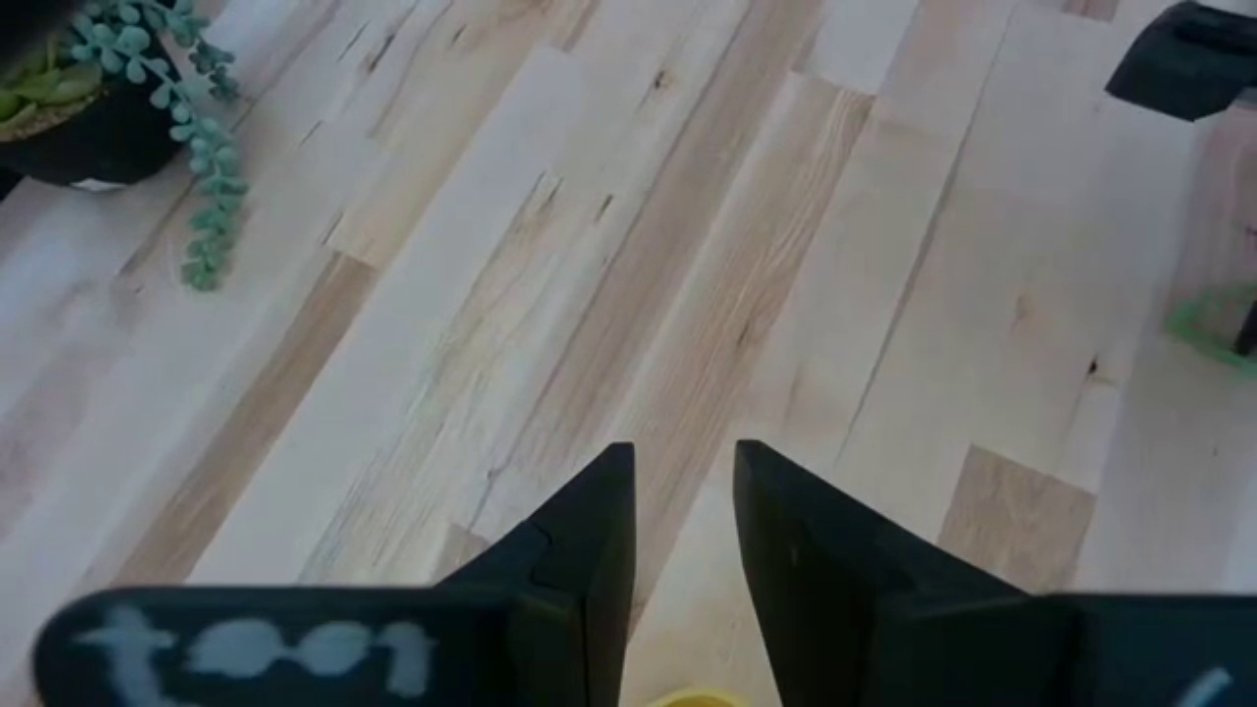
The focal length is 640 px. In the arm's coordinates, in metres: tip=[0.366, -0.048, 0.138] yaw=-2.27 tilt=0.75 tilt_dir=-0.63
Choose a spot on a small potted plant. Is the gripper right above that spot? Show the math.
Small potted plant: pixel (103, 116)
Where the gripper would land: (685, 555)
Offset right in the image ~ -0.260 m
Offset up in the image ~ 0.189 m
Image right, in the arm's axes = (cos(yaw), sin(yaw)) = (cos(-2.27), sin(-2.27)) = (-0.644, -0.765)
Image up, in the arm's axes = (-sin(yaw), cos(yaw)) = (0.765, -0.644)
Move = offset right * image right + offset up * image up = -0.260 * (-0.644, -0.765) + 0.189 * (0.765, -0.644) = (0.312, 0.077) m
New position = tip + move = (0.366, -0.048) + (0.312, 0.077) = (0.678, 0.029) m
Distance to move = sqrt(0.312**2 + 0.077**2) = 0.321 m
Lined up (within 0.02 m)? 0.321 >= 0.02, so no
